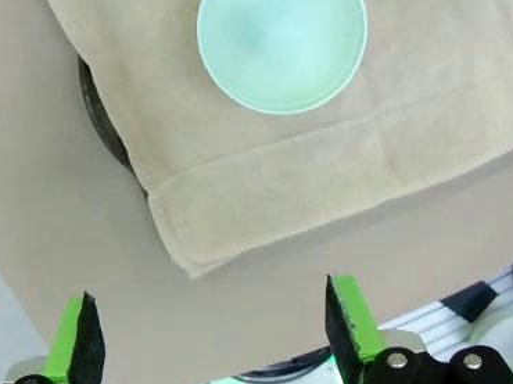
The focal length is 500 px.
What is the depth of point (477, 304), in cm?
62.4
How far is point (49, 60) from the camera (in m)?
0.382
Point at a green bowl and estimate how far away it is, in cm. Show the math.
Location: (283, 27)
Opposite edges: (197, 27), (366, 27)
Span in pixels = 366 − 197 = 169 px
True span ≈ 12.5 cm
Depth = focal length × true span ÷ span in pixels = 500 × 12.5 ÷ 169 = 37.0 cm
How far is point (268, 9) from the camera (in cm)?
35.5
